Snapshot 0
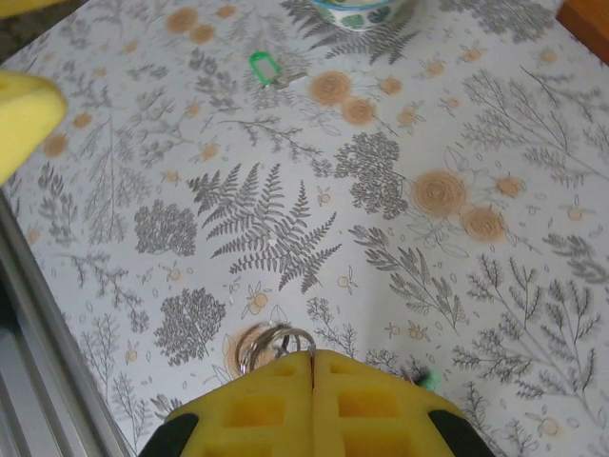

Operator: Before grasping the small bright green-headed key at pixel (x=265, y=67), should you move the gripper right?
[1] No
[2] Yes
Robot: 1
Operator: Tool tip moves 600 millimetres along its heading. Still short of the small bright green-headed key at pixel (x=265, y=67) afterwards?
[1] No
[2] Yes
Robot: 1
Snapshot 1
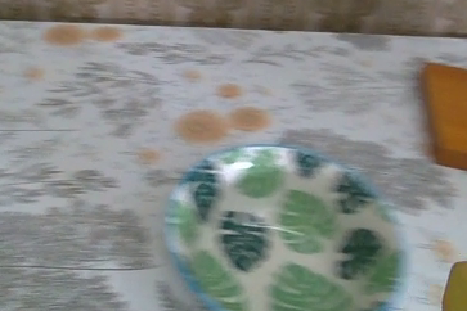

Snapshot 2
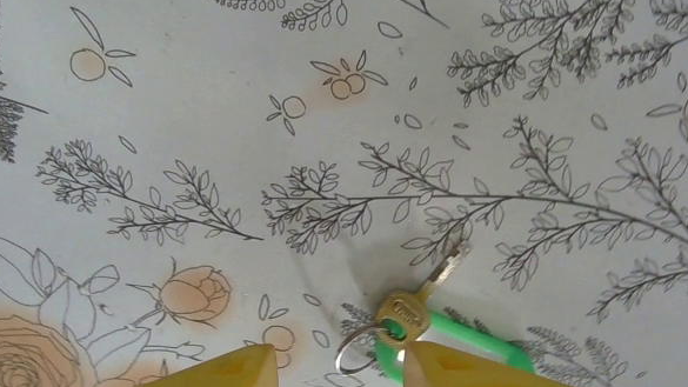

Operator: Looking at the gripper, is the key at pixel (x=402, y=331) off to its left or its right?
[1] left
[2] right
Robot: 2
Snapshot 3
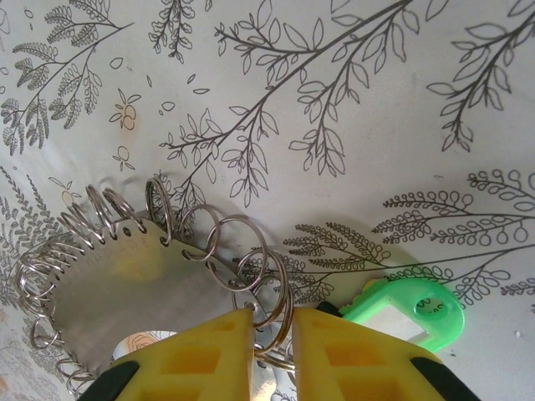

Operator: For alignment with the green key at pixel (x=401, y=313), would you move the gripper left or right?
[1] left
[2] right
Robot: 2
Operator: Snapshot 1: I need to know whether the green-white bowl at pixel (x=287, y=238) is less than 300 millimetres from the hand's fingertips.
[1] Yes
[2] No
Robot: 1
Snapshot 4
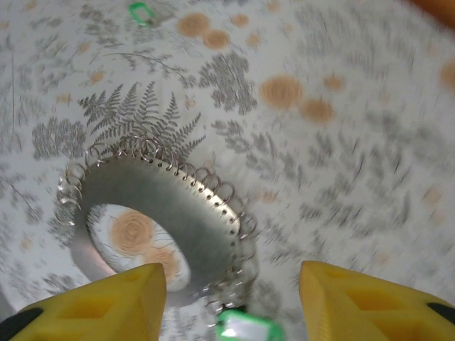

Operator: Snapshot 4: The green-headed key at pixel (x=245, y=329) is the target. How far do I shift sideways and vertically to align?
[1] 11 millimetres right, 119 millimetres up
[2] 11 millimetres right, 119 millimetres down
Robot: 2
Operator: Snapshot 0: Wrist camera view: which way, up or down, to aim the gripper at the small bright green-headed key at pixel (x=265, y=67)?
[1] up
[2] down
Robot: 1
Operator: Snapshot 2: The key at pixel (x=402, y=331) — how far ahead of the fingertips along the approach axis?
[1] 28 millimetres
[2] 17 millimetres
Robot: 1
